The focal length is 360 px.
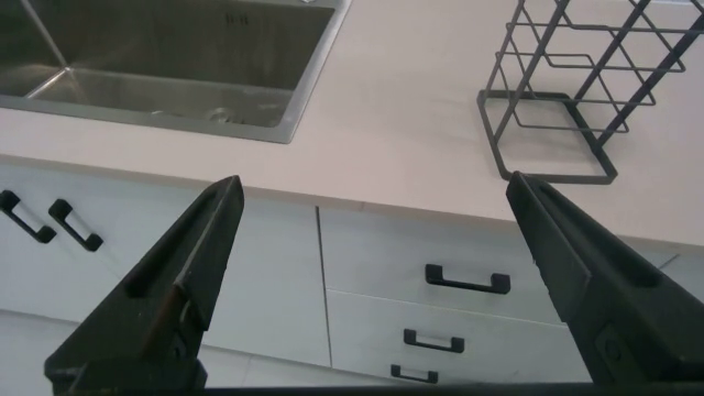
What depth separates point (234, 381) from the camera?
93.8 cm

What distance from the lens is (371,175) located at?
0.381 m

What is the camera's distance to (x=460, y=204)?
361 millimetres

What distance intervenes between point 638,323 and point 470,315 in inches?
18.91

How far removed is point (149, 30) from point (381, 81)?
49.2 centimetres

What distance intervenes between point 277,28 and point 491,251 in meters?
0.532

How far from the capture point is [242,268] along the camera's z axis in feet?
1.648

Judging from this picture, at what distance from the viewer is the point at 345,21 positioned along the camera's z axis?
0.595 meters

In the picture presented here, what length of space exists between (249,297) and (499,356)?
1.480ft

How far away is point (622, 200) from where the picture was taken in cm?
37.7

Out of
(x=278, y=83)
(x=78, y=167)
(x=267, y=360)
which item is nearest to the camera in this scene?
(x=78, y=167)

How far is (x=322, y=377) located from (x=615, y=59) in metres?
0.930

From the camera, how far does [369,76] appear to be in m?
0.502

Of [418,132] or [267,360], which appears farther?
[267,360]

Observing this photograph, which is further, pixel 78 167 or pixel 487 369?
pixel 487 369

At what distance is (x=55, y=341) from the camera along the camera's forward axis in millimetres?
979

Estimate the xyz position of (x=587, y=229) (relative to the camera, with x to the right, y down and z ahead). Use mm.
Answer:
(66, 8, 99)

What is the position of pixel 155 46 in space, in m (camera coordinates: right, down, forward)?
(-0.378, -0.301, 0.700)

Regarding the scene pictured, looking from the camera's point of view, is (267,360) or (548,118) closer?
(548,118)

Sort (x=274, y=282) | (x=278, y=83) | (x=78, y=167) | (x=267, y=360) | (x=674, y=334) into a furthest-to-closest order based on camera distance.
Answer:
1. (x=267, y=360)
2. (x=278, y=83)
3. (x=274, y=282)
4. (x=78, y=167)
5. (x=674, y=334)

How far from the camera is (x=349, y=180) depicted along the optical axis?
1.224ft

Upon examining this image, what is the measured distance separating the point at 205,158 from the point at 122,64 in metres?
0.517

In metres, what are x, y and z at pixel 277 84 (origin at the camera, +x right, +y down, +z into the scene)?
(-0.140, -0.229, 0.705)
